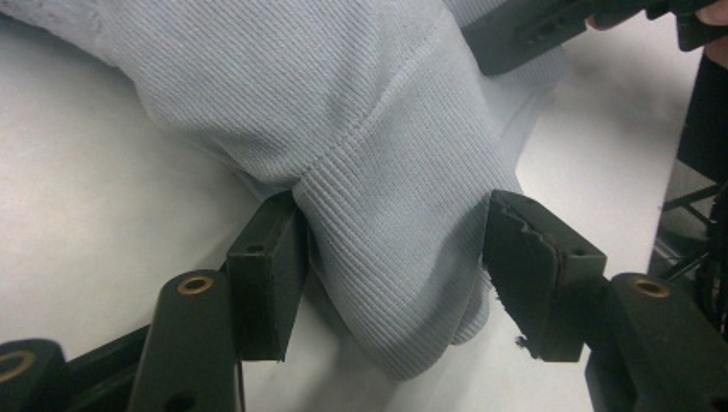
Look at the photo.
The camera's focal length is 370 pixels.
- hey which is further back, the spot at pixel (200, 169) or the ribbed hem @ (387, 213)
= spot at pixel (200, 169)
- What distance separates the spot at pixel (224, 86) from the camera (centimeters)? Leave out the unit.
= 7.9
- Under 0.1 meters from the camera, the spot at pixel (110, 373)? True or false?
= True.
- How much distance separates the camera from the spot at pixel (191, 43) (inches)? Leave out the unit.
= 3.1
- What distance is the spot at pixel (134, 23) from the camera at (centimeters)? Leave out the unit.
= 7.9
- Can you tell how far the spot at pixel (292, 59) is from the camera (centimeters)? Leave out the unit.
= 7.9
